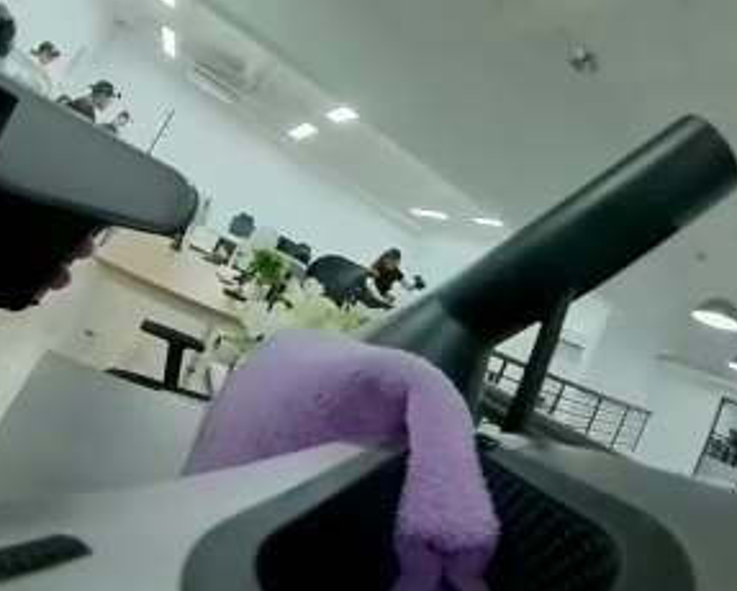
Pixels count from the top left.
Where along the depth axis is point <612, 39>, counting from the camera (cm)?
around 208.0 cm
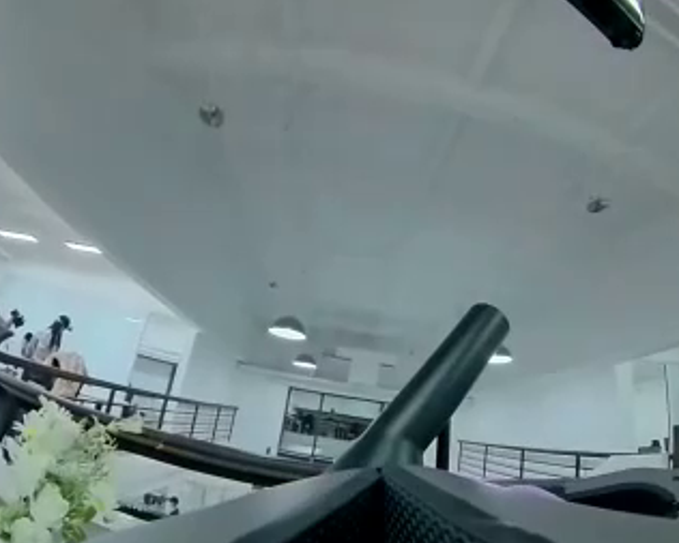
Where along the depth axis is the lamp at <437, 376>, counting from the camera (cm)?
around 23.2 cm
